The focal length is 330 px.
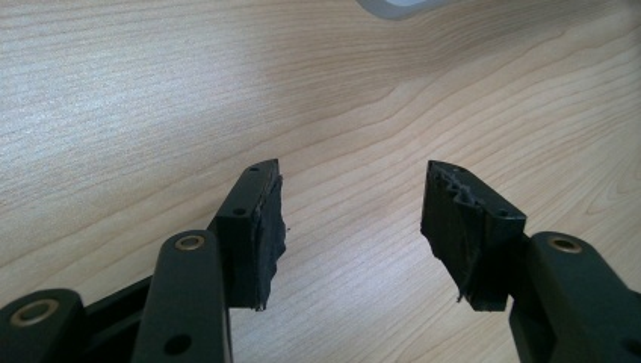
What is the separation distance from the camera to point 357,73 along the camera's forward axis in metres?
0.153

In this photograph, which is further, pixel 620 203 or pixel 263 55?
pixel 620 203

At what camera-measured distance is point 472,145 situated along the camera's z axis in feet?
0.613

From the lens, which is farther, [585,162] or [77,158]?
[585,162]

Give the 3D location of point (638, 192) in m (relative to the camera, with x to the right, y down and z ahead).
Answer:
(0.264, 0.009, 0.271)

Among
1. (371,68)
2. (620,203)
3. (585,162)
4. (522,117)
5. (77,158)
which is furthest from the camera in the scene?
(620,203)

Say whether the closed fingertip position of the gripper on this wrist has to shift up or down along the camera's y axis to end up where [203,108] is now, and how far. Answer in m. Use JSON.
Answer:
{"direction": "up", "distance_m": 0.030}

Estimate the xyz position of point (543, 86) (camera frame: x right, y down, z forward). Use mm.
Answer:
(147, -63, 215)

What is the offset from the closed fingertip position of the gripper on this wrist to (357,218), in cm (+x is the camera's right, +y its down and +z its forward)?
(0.7, 1.5, 4.2)

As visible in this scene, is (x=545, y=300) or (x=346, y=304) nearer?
(x=545, y=300)

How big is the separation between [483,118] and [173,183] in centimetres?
16.9

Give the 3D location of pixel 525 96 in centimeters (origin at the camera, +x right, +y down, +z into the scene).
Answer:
(13.0, -5.4, 20.7)

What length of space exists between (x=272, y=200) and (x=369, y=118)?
0.081 m

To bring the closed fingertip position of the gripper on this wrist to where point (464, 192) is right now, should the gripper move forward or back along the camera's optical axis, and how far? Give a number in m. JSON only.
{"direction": "back", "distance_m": 0.027}

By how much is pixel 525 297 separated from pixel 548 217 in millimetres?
184

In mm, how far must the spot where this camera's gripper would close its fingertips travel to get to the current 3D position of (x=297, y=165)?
37

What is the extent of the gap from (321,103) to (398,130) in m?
0.044

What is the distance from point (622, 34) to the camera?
0.842 ft

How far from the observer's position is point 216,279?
0.200ft

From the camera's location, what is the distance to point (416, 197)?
6.67 inches

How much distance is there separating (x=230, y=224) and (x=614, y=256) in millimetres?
314

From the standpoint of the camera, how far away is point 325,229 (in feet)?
0.483

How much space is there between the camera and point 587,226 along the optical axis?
0.784ft

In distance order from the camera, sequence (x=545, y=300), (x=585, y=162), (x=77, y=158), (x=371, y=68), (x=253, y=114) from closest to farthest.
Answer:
1. (x=545, y=300)
2. (x=77, y=158)
3. (x=253, y=114)
4. (x=371, y=68)
5. (x=585, y=162)

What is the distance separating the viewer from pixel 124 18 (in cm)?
11.2

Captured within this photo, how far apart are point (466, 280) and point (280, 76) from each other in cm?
10.3

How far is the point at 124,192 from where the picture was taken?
0.370ft
